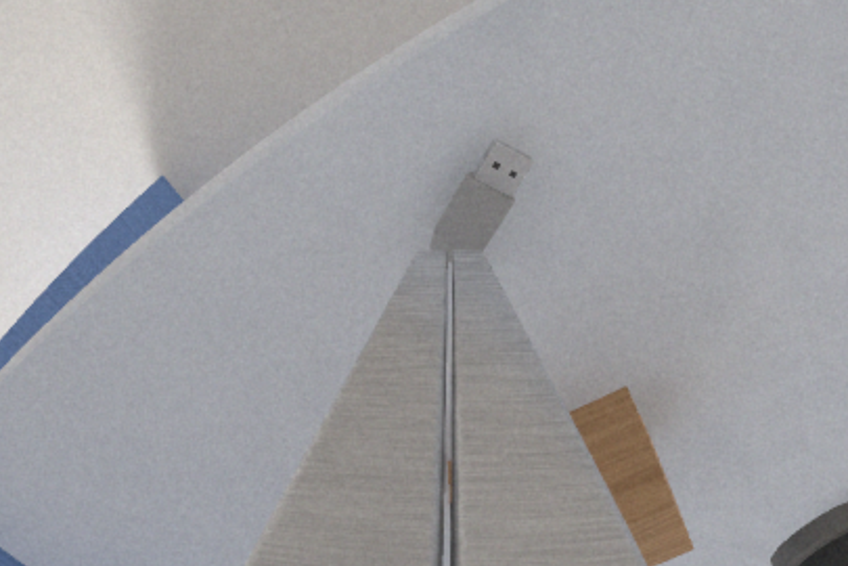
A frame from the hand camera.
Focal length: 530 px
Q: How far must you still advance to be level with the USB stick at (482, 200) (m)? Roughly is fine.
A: 0.03 metres
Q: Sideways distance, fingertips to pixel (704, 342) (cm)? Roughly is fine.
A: 10 centimetres to the right
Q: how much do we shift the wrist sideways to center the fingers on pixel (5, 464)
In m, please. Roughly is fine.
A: 0.27 metres to the left
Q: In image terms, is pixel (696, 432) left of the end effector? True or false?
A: false
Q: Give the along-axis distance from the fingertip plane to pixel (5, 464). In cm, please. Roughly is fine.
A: 2 centimetres
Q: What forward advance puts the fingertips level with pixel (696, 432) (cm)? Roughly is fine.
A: 4 centimetres
